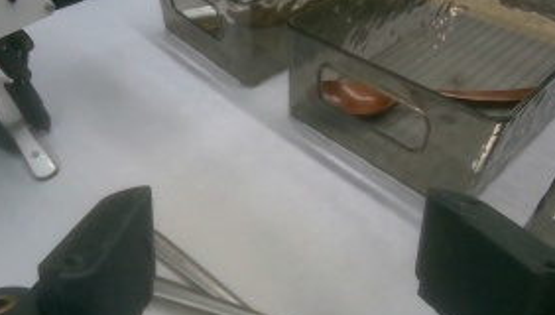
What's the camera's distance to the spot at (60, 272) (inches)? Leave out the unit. 2.4
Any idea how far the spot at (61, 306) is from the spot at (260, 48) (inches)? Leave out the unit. 12.4
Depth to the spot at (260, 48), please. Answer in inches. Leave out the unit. 14.0
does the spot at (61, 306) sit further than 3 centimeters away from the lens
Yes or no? Yes.
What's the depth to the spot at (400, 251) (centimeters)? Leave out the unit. 25.4
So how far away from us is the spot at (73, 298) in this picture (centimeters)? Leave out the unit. 6.1
